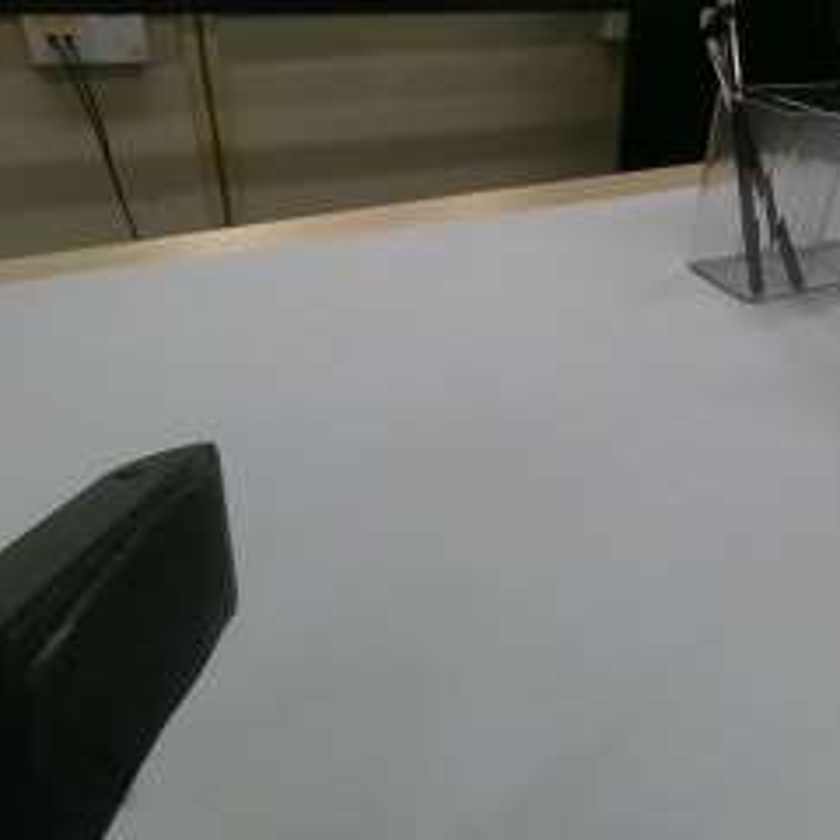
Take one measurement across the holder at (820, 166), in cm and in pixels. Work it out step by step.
Actual size ≈ 12.4 cm
Edge pixels: (800, 291), (838, 85)
Size in the image = sqrt((838 - 800)^2 + (291 - 85)^2) = 209 px
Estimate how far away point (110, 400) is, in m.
0.31
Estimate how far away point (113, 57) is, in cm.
124.3
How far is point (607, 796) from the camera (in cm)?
18.3
